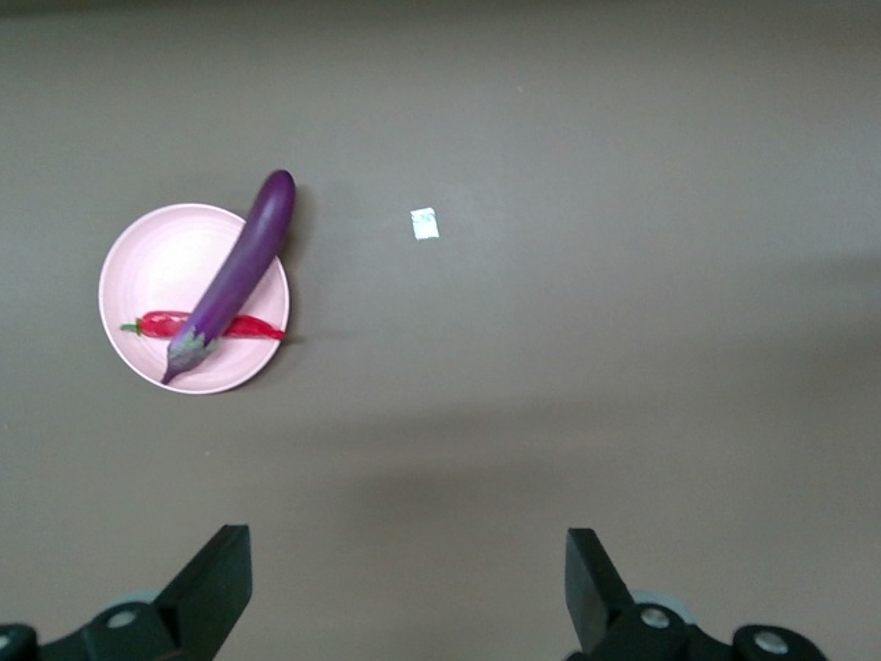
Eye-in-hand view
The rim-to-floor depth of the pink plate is 2 cm.
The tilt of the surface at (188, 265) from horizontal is 0°.
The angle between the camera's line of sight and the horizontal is 86°.
